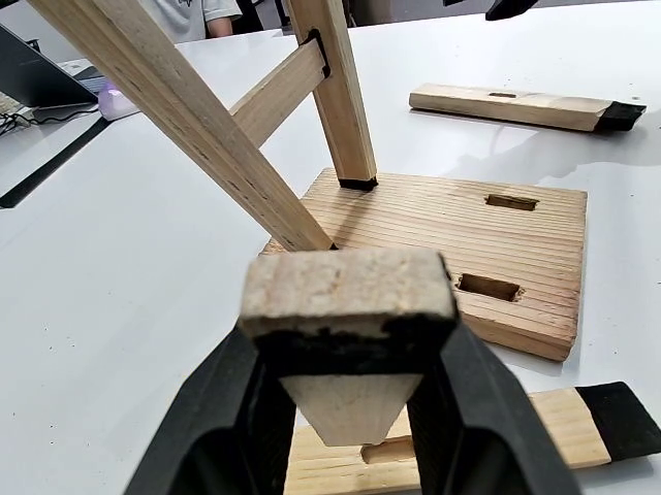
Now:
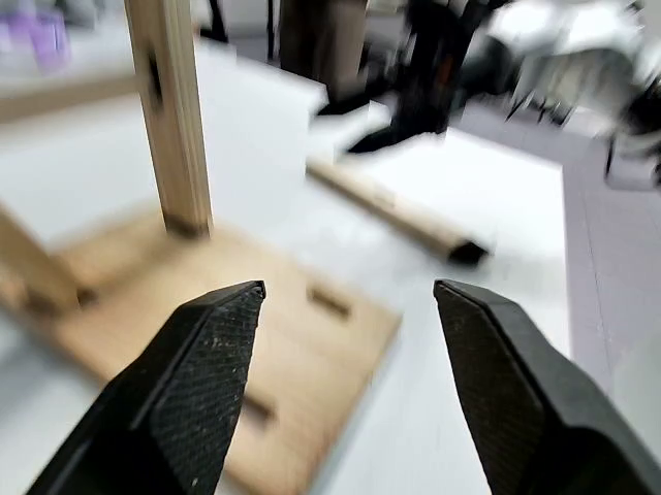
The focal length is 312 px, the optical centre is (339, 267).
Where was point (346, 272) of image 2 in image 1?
[501, 179]
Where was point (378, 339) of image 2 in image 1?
[573, 215]
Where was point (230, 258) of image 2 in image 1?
[403, 196]
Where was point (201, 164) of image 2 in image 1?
[364, 123]
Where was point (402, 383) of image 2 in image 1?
[606, 247]
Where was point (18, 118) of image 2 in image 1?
[276, 122]
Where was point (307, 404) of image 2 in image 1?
[539, 275]
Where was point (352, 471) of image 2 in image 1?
[596, 317]
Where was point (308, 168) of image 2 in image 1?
[415, 105]
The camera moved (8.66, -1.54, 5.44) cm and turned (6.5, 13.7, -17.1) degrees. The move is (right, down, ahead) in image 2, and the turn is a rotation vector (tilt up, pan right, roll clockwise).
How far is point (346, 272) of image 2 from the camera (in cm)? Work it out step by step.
Match in image 1: (501, 179)
Lens distortion: small
Without the rotation = (501, 179) rotated by (-6.5, -13.7, 17.1) degrees = (426, 257)
Parallax in x = 426 - 346 = 80 px
Pixels from centre = 426 - 339 = 87 px
Depth = (focal length * move right - pixels from centre * move ahead) / parallax = (312 * 8.66 - 87 * 5.44) / 80 = (2701.92 - 473.28) / 80 = 2228.64 / 80 = 27.9 cm
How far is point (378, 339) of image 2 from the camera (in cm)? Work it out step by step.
Match in image 1: (573, 215)
Lens distortion: small
Without the rotation = (573, 215) rotated by (-6.5, -13.7, 17.1) degrees = (472, 306)
Parallax in x = 472 - 378 = 94 px
Pixels from centre = 472 - 339 = 133 px
Depth = (focal length * move right - pixels from centre * move ahead) / parallax = (312 * 8.66 - 133 * 5.44) / 94 = (2701.92 - 723.52) / 94 = 1978.4 / 94 = 21.0 cm
